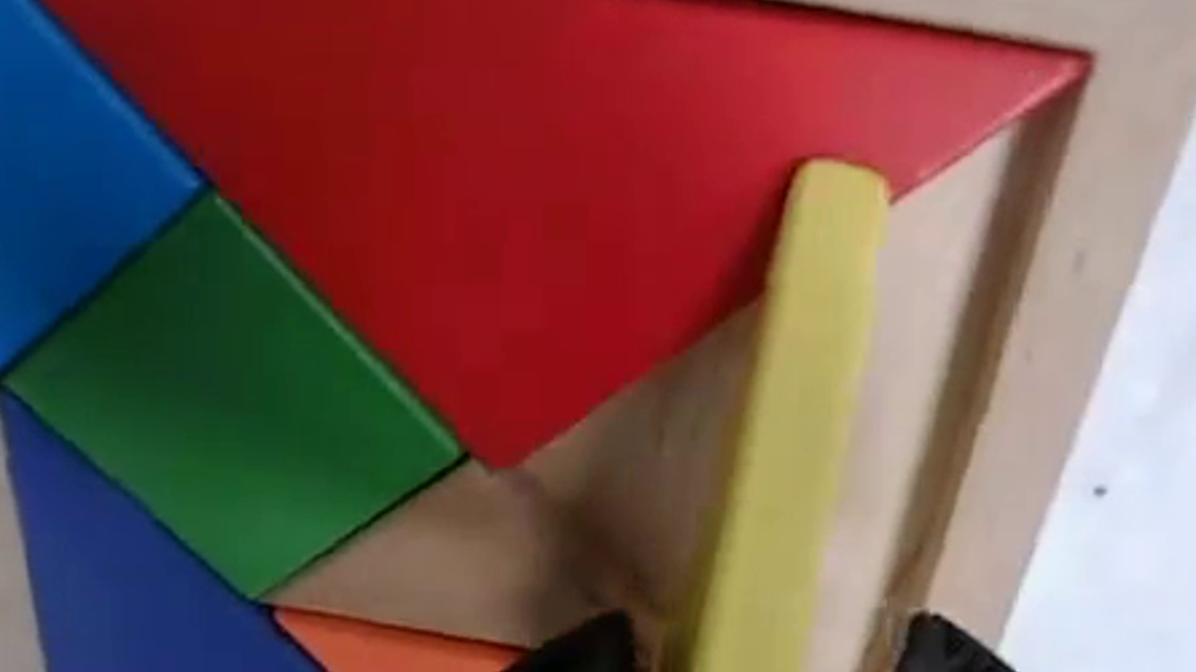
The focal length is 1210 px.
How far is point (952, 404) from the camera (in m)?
0.126
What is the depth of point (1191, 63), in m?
0.102
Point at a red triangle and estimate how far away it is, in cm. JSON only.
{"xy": [511, 151], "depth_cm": 10.8}
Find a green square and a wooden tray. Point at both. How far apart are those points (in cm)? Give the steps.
Green square: pixel (227, 391), depth ≈ 12.2 cm
Wooden tray: pixel (1143, 178), depth ≈ 10.7 cm
Difference in the image plane ≈ 8.8 cm
Depth difference = 12.2 - 10.7 = 1.5 cm
Distance = √(difference in the image plane² + depth difference²) = √(8.8² + 1.5²) = 8.9 cm
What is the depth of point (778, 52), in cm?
10.2
